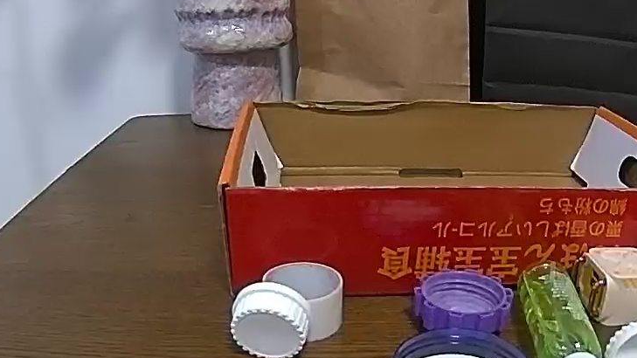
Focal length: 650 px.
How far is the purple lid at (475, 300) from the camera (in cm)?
35.8
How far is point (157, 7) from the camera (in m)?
0.80
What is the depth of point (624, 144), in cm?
51.1
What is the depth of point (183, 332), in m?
0.37
